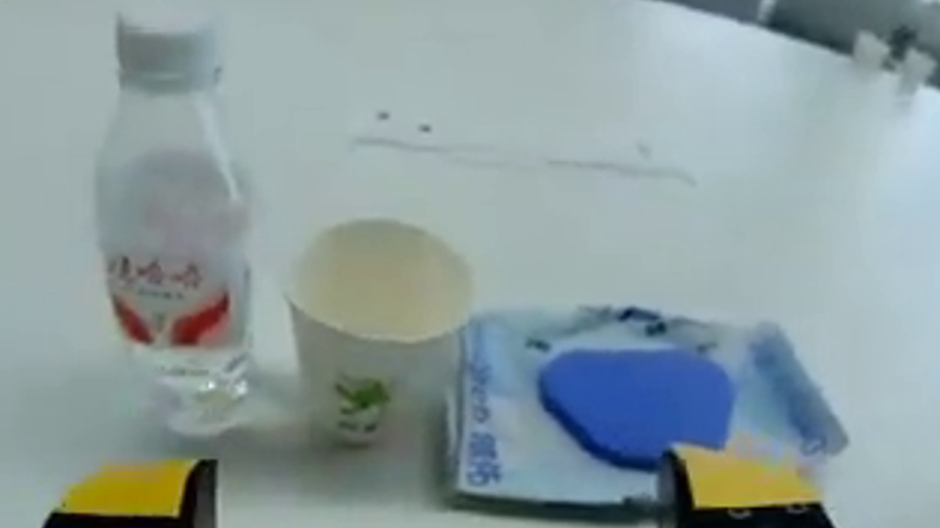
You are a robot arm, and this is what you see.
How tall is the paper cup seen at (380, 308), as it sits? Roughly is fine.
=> approx. 81 mm
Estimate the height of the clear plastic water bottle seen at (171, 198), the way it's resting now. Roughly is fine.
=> approx. 170 mm
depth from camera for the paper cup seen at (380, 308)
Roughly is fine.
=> approx. 241 mm
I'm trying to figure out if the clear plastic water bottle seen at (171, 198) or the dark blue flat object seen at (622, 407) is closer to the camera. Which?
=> the clear plastic water bottle
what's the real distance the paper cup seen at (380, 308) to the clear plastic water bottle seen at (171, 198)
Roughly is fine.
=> approx. 95 mm
